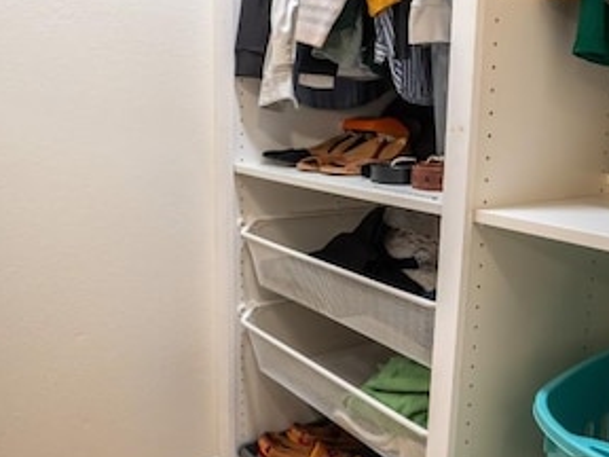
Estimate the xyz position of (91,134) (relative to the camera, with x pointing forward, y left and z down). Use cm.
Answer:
(127, 45, -20)

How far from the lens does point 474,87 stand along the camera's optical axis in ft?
2.66

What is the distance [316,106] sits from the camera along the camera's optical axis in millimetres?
1328

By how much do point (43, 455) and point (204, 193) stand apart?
68 cm

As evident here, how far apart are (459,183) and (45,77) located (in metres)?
0.85

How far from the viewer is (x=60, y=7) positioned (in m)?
1.19

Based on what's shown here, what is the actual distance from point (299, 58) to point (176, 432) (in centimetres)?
95

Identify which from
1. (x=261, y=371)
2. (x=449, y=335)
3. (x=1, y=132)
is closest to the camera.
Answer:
(x=449, y=335)

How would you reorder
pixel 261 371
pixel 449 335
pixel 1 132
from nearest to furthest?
pixel 449 335, pixel 1 132, pixel 261 371

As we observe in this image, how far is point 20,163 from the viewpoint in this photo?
3.94ft

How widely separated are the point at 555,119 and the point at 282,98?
20.7 inches

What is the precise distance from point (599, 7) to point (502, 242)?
0.34 m

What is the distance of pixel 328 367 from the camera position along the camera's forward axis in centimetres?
138

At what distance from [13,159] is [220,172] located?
44 centimetres

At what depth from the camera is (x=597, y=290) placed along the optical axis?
103 centimetres

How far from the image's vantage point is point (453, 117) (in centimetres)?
84

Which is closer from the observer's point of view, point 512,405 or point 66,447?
point 512,405

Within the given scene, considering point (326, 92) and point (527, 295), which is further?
point (326, 92)

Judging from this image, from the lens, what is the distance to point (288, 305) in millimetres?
1476

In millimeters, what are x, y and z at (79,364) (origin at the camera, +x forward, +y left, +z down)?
(1338, 497, 300)

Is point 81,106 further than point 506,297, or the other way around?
point 81,106

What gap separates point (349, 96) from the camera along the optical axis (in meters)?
1.34

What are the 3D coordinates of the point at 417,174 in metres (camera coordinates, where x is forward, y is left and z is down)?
(0.99, -0.18, -0.09)
